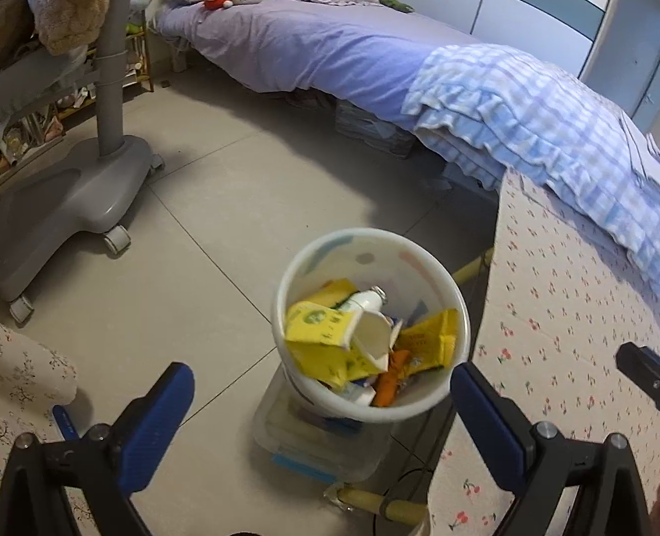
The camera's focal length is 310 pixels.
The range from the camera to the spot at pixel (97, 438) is 5 centimeters.
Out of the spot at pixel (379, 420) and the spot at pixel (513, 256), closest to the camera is the spot at pixel (379, 420).
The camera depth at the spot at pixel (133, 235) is 63 centimeters.
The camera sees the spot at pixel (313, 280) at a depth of 33 centimeters.
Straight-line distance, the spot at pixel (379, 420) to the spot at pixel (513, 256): 26 centimeters.
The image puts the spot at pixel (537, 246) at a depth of 35 centimeters.
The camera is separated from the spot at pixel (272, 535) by 35 centimeters.
